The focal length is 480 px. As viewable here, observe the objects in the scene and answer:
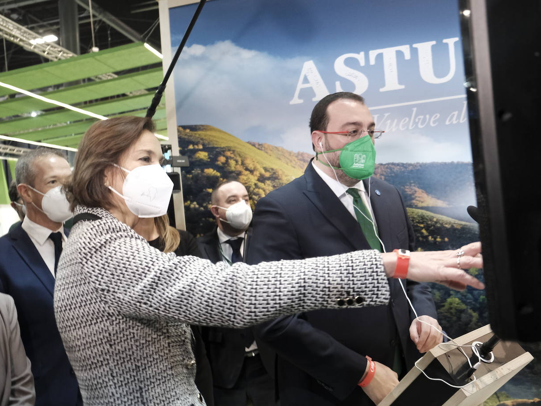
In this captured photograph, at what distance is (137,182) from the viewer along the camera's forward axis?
1416 millimetres

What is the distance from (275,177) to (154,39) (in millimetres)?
7166

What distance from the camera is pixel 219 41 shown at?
3.25 metres

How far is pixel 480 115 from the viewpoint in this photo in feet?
1.45

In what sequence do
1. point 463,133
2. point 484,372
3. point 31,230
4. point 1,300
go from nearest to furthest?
point 484,372 < point 1,300 < point 31,230 < point 463,133

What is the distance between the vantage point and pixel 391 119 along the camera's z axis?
300 cm

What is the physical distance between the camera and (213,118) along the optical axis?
326 centimetres

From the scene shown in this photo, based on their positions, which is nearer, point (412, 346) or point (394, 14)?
point (412, 346)

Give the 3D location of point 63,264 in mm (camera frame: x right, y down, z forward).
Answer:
(-530, 157, 1223)

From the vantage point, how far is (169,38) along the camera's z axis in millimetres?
3357

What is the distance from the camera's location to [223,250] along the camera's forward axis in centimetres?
333

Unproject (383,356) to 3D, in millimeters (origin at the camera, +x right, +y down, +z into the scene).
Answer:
(407, 551, 1723)

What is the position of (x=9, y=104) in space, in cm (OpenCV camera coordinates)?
(-410, -154, 754)

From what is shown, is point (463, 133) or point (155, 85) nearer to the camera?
point (463, 133)

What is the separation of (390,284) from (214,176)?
6.21 ft

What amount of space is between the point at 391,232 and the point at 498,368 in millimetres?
804

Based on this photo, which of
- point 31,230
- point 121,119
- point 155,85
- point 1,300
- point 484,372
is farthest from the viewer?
point 155,85

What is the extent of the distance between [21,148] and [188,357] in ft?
40.6

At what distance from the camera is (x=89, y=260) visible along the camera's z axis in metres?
1.09

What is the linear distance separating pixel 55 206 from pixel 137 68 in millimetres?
10263

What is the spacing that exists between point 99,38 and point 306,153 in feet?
28.7

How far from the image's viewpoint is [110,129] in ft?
4.53
